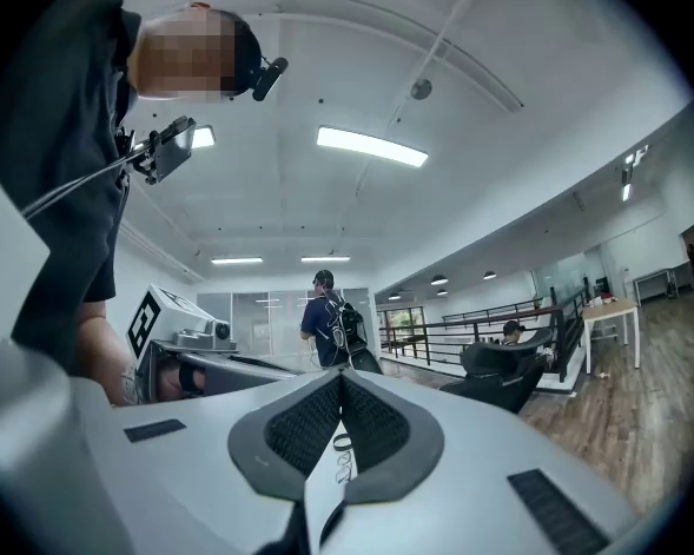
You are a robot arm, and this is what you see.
(1) Need depth of the surface at column 461, row 219 from the camera. Use cm. Tell me briefly.
Solution: The surface at column 461, row 219 is at a depth of 264 cm.
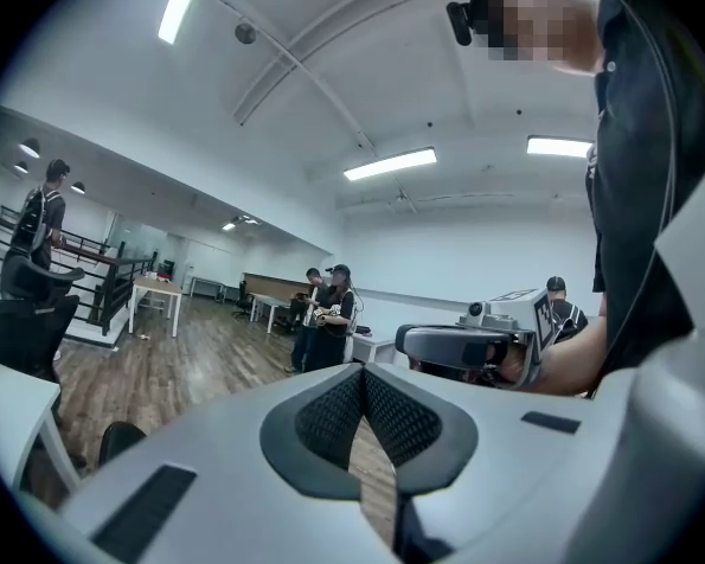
(2) Need depth of the surface at column 279, row 187 from the camera. Use cm. Tell me briefly.
Solution: The surface at column 279, row 187 is at a depth of 272 cm.
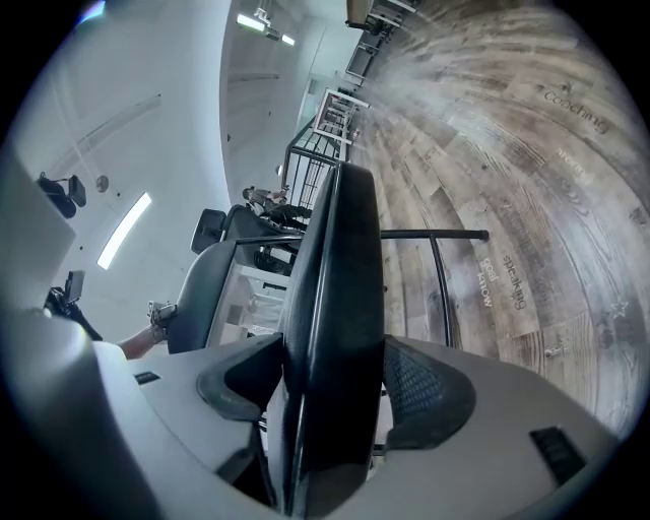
(3) Need depth of the surface at column 216, row 239 from the camera. Use cm. Tell me briefly.
Solution: The surface at column 216, row 239 is at a depth of 90 cm.
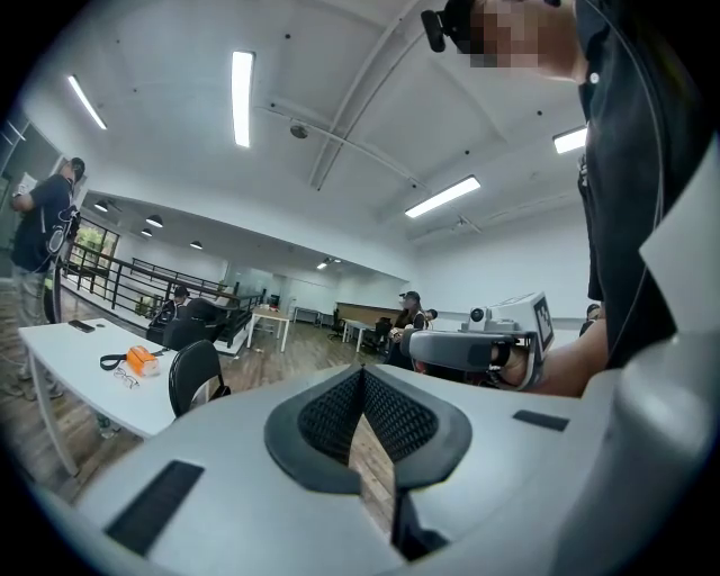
(4) Need depth of the surface at column 419, row 222 from the camera. Use cm. Tell me briefly.
Solution: The surface at column 419, row 222 is at a depth of 355 cm.
